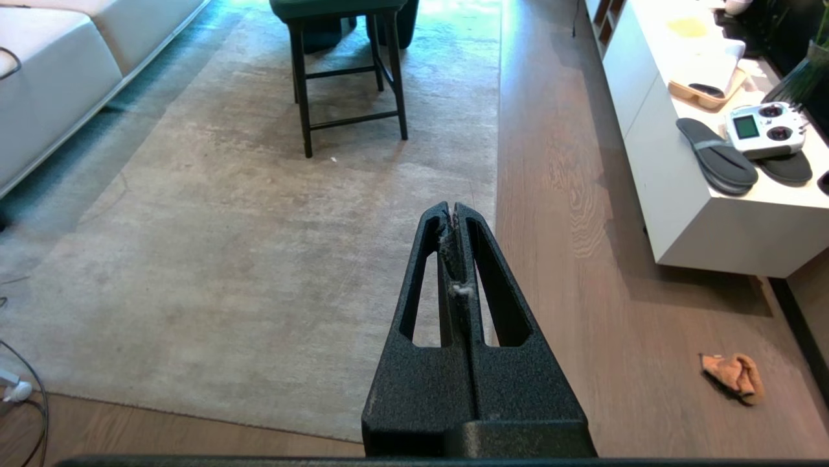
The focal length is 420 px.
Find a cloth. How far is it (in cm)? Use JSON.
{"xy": [735, 376], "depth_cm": 109.9}
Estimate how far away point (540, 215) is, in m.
1.512
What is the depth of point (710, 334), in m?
1.235
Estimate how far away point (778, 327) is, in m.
1.252
